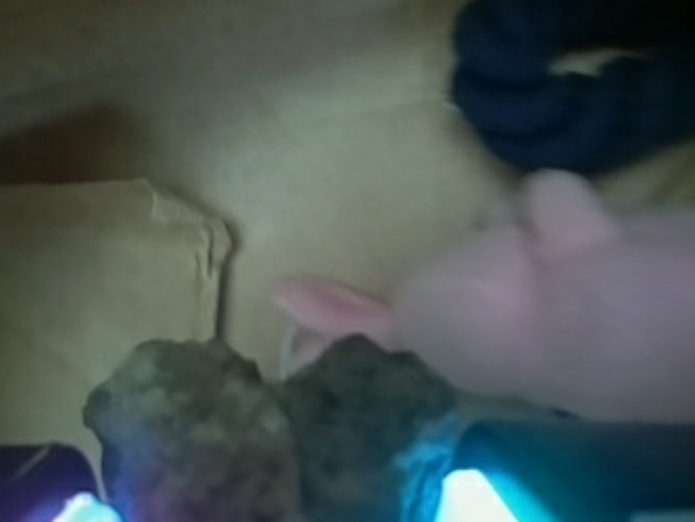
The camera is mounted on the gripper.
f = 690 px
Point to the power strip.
Not in frame.

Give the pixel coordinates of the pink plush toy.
(610, 312)

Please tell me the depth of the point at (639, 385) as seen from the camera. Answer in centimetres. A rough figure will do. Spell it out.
Twelve centimetres.

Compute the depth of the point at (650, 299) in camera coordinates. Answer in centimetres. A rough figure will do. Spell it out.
Twelve centimetres.

